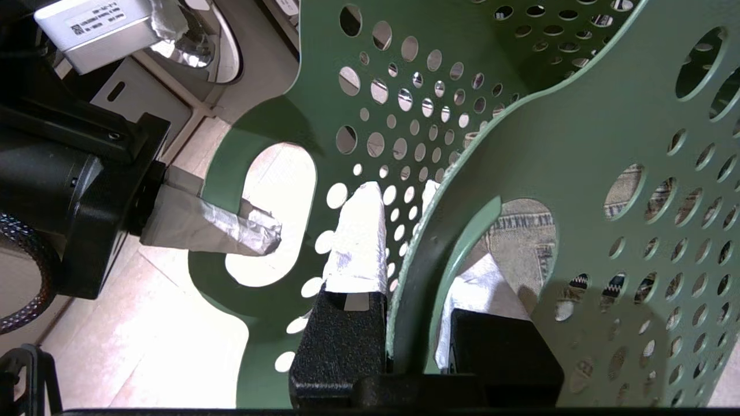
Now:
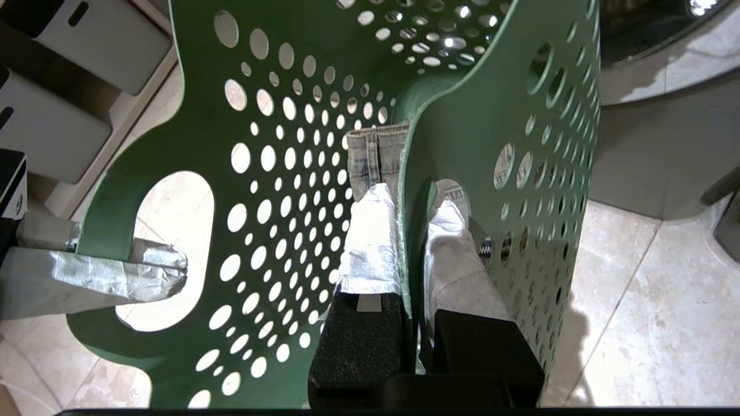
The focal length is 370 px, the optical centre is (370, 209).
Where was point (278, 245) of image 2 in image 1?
hidden
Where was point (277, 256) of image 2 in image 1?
hidden
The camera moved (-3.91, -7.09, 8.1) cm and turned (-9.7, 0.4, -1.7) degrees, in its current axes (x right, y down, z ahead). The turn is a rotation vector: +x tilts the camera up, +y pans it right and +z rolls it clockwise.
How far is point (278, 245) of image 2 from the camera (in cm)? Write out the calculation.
Same point in image 1: hidden, so can't triangulate
Depth by eye ≈ 24.2 cm
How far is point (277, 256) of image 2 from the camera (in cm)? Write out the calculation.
Same point in image 1: hidden, so can't triangulate
Depth by eye ≈ 24.4 cm
